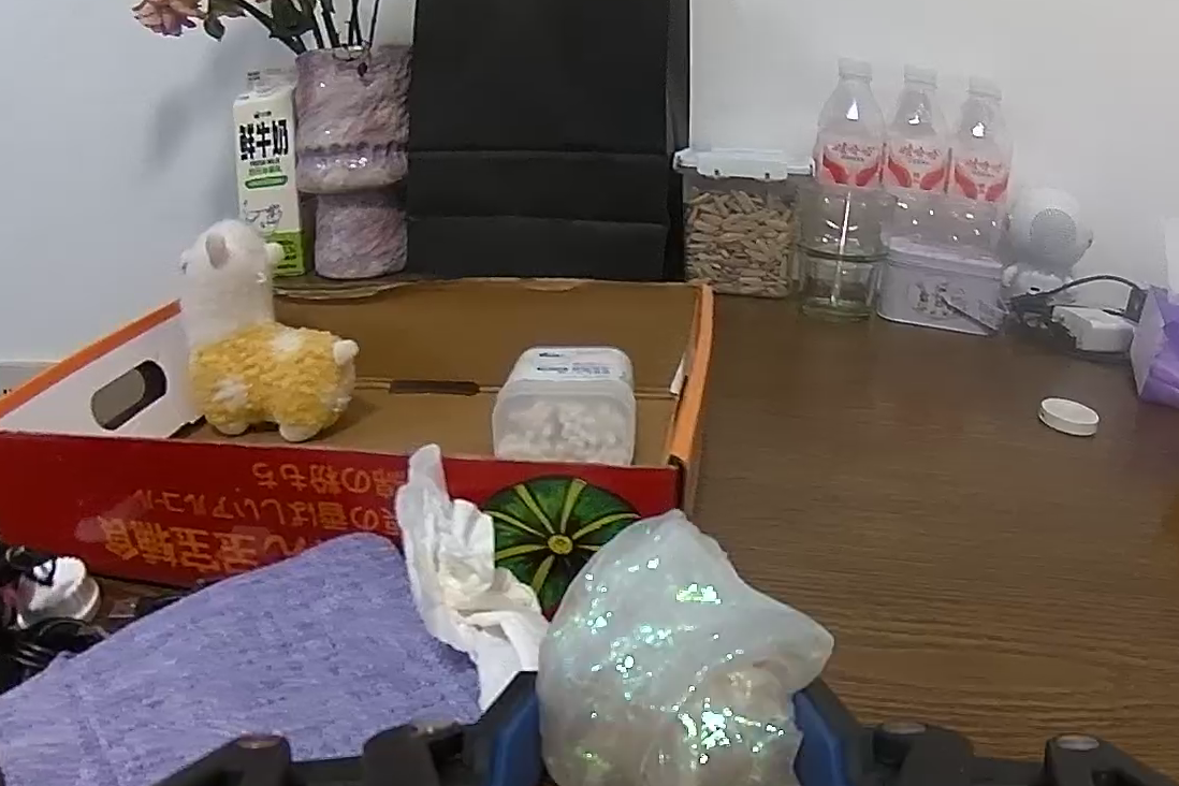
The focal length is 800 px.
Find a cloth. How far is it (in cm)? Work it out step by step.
Pixel: (472, 606)
Opposite edges: (414, 600), (494, 554)
Size in the image = √((494 - 414)² + (600 - 554)²) = 92 px
Actual size ≈ 2.6 cm
Depth = focal length · actual size / size in the image = 800 · 2.6 / 92 = 22.6 cm
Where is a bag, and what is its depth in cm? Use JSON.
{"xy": [550, 82], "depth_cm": 63.0}
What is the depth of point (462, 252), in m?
0.71
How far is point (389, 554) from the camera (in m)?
0.25
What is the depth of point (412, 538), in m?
0.21
